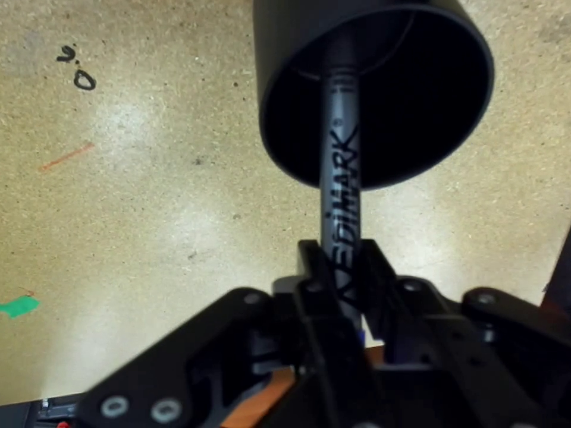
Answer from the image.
farther from viewpoint point 112,300 vs the blue marker at 341,181: point 112,300
estimated depth of point 511,258 (metres): 0.44
Euclidean distance point 208,199 to the blue marker at 341,181 (metres): 0.20
point 208,199 or point 241,119 in front: point 241,119
depth of point 165,317 (metres): 0.50
point 262,149 camera depth (metres): 0.30
